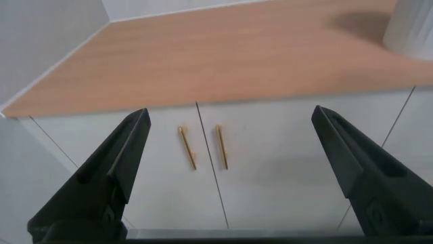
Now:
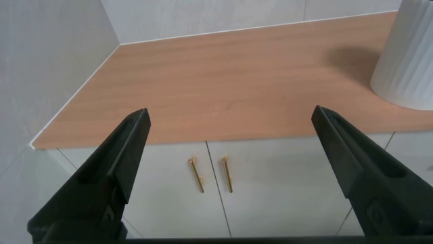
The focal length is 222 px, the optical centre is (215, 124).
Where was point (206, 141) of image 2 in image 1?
[197, 104]
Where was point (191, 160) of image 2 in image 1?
[181, 130]
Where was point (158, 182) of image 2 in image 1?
[147, 159]
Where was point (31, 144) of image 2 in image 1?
[1, 112]
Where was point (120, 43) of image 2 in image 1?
[110, 20]
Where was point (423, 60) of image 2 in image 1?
out of view
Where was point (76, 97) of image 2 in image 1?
[58, 68]
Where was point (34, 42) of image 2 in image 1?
out of view
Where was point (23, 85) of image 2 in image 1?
out of view
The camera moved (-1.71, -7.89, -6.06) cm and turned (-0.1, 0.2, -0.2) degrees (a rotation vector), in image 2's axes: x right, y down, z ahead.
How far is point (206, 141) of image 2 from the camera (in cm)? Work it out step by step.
In image 1: (197, 104)
Lens distortion: small
Corrected for the turn = (197, 104) rotated by (0.1, -0.2, 0.2) degrees = (196, 104)
Shift in y = 104 - 141 = -37 px
Pixels from centre = 104 - 124 = -20 px
Depth = (focal length * move down - pixels from centre * move ahead) / shift = (222 * (-7.89) - (-20) * (-6.06)) / (-37) = (-1751.58 - 121.2) / (-37) = -1872.78 / (-37) = 50.6 cm
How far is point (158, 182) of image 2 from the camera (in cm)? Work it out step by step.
In image 1: (147, 159)
Lens distortion: small
Corrected for the turn = (147, 159) rotated by (0.1, -0.2, 0.2) degrees = (146, 158)
Shift in y = 158 - 182 = -24 px
Pixels from centre = 158 - 124 = 34 px
Depth = (focal length * move down - pixels from centre * move ahead) / shift = (222 * (-7.89) - 34 * (-6.06)) / (-24) = (-1751.58 - (-206.04)) / (-24) = -1545.54 / (-24) = 64.4 cm
